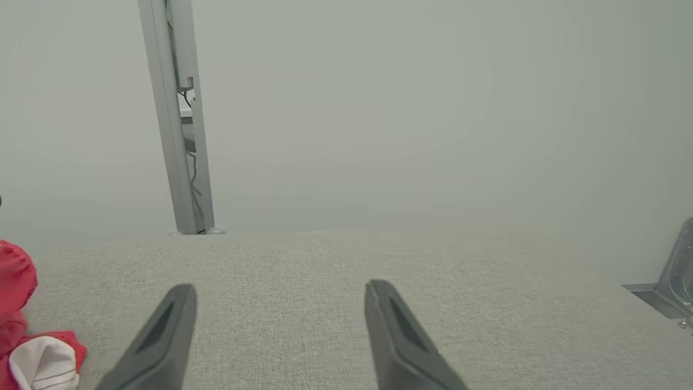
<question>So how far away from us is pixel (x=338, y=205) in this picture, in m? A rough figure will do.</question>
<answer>Close to 0.77 meters.</answer>
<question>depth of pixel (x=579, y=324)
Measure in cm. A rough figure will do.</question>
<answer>Close to 33 centimeters.</answer>
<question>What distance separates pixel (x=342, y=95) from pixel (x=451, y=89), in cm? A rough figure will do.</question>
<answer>Around 17 centimeters, point to point.</answer>
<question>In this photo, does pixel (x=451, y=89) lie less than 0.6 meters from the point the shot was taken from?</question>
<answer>nope</answer>
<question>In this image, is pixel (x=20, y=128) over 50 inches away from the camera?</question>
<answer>nope</answer>
